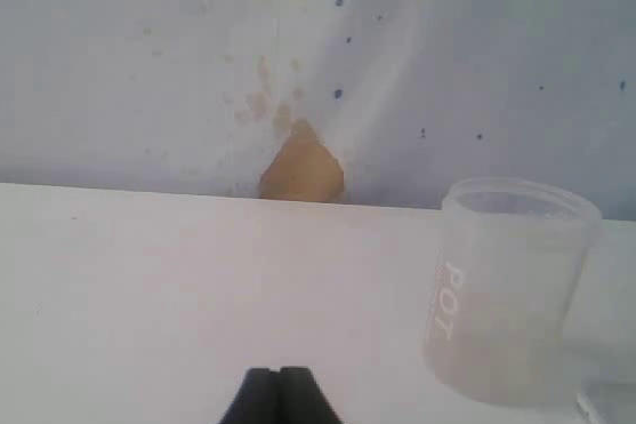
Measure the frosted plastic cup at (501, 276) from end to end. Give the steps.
True size: about 15.2 cm
Endpoints: (465, 395), (531, 183)
Size in the image = sqrt((531 - 465)^2 + (395 - 183)^2) = 222 px
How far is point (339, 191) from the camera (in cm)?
70.5
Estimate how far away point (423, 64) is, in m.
0.61
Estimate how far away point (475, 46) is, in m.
0.60
